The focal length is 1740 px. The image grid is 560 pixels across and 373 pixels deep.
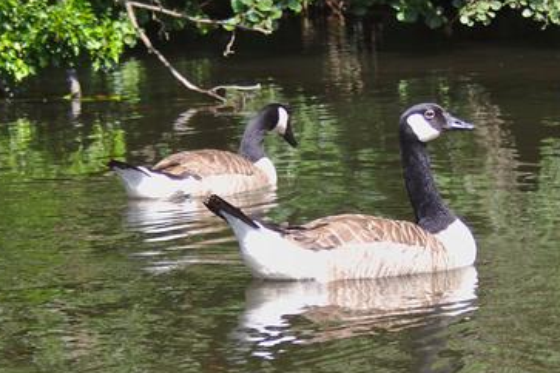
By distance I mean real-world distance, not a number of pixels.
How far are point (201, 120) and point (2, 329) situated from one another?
1199cm

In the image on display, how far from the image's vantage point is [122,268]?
1298cm

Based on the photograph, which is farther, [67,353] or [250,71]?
[250,71]

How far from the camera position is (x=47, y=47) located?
81.7 feet

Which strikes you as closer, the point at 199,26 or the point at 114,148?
the point at 114,148

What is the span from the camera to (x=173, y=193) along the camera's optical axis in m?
16.2

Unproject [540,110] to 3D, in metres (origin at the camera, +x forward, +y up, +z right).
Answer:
(22.14, 0.97, 3.32)

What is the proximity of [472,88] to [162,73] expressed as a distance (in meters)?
6.61

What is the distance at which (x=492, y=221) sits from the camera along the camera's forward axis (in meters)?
14.3

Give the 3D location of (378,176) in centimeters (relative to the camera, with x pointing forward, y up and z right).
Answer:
(1718, 10, 98)

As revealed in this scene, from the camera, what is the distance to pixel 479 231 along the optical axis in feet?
45.7

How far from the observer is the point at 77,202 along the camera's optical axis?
53.1 feet

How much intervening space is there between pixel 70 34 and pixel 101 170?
251 inches

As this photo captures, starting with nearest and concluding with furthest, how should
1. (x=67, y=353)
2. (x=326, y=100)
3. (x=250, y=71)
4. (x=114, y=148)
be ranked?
1. (x=67, y=353)
2. (x=114, y=148)
3. (x=326, y=100)
4. (x=250, y=71)

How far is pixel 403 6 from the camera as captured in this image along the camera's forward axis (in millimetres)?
26775

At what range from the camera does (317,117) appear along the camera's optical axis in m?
22.9

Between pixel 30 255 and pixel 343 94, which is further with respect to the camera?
pixel 343 94

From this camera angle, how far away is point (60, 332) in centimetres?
1099

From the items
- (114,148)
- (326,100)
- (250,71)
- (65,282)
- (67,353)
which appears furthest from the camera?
(250,71)

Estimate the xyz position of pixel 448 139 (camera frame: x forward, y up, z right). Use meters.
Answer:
(19.85, 0.54, 1.92)

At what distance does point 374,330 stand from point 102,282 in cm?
254

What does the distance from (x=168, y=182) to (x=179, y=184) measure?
14 cm

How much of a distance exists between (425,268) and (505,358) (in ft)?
8.08
